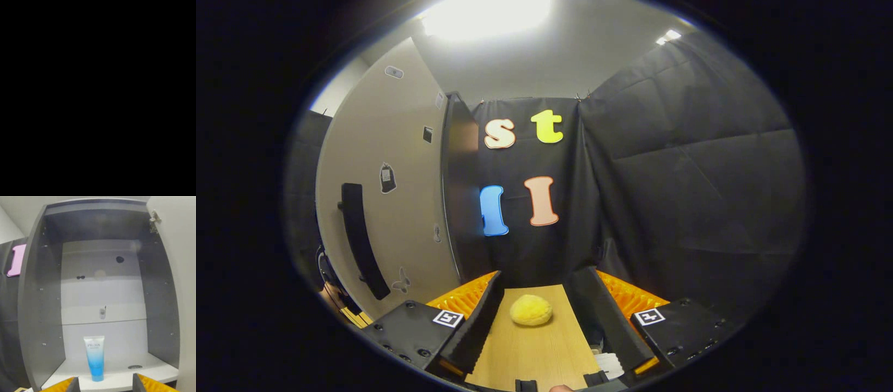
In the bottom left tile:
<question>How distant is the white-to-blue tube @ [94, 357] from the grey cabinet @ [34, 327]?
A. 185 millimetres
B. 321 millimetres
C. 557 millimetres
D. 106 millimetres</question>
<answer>A</answer>
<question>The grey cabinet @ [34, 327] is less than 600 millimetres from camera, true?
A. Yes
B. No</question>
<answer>A</answer>
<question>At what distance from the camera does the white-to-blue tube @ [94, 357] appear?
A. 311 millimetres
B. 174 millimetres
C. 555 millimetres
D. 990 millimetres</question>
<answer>A</answer>
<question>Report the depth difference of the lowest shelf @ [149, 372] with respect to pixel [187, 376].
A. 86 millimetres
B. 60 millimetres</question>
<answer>A</answer>
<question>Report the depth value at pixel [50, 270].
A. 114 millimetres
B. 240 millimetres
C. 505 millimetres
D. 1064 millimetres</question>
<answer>C</answer>
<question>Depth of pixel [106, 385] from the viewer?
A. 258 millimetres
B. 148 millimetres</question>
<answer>A</answer>
